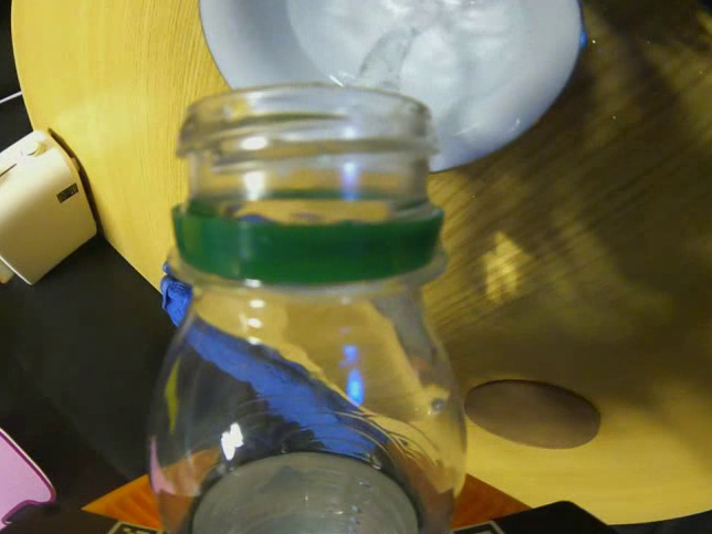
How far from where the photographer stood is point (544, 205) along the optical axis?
0.135 metres

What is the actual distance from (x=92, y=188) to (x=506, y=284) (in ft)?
1.649

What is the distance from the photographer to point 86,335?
395 mm

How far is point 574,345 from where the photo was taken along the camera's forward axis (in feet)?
0.562

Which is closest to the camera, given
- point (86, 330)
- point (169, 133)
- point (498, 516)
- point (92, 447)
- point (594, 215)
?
point (498, 516)

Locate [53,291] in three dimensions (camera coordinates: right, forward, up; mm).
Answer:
(-462, 404, -34)

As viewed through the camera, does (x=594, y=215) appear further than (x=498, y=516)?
Yes

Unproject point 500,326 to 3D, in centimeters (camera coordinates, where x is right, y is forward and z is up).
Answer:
(8.5, 19.5, -3.8)

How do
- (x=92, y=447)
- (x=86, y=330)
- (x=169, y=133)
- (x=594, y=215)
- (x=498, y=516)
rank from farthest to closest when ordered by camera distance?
(x=86, y=330), (x=92, y=447), (x=169, y=133), (x=594, y=215), (x=498, y=516)

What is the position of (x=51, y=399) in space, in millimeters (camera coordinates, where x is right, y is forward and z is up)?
(-392, 306, -192)

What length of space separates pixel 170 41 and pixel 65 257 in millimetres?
472

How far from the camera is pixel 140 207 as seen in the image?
1.105 feet

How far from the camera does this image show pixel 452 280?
19.4 centimetres

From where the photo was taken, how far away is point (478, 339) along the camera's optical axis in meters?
0.213

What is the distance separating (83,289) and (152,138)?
1.171ft

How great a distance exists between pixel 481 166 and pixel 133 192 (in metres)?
0.346

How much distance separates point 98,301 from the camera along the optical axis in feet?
1.439

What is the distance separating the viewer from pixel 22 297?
364 mm

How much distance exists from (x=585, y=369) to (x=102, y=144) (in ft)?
1.562

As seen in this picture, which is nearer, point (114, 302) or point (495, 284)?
point (495, 284)

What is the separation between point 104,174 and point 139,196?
81 millimetres

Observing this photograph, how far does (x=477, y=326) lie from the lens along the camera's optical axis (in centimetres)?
20.6

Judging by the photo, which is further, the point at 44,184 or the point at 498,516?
the point at 44,184
